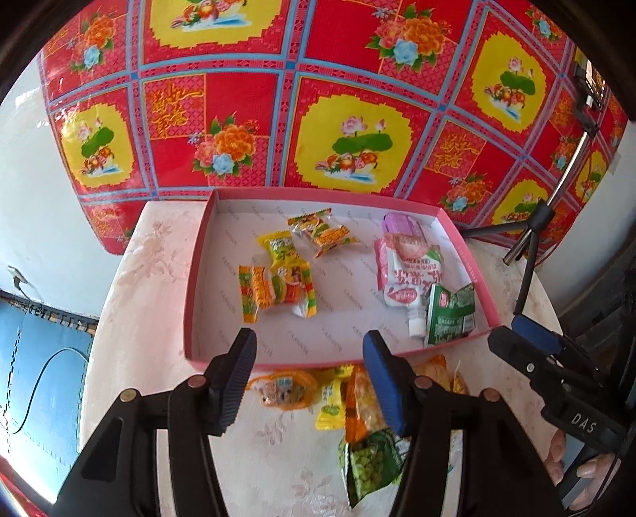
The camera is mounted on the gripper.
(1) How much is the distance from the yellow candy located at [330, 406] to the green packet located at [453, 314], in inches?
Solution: 4.9 in
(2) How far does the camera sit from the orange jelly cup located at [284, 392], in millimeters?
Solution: 137 mm
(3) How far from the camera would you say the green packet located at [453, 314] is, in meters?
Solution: 0.176 m
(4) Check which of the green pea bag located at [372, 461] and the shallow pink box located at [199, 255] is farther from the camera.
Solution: the shallow pink box
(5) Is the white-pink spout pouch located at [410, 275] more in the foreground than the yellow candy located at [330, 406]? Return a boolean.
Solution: false
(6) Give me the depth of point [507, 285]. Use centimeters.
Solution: 26.9 cm
